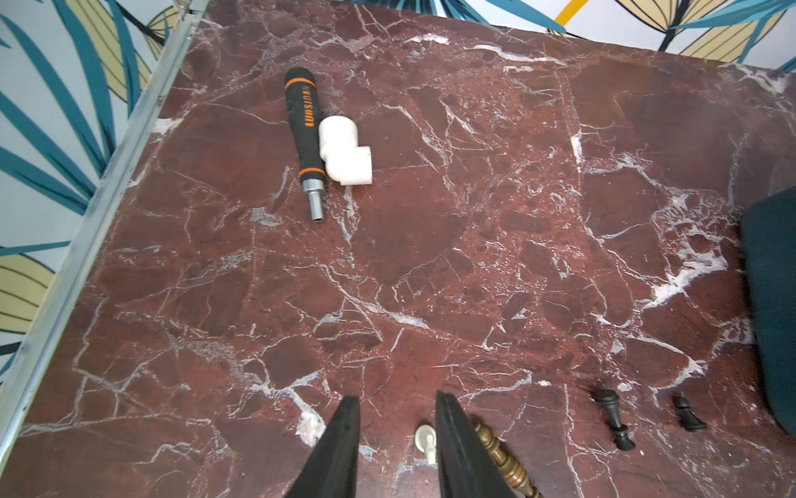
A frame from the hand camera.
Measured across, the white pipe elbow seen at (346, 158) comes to 5 cm.
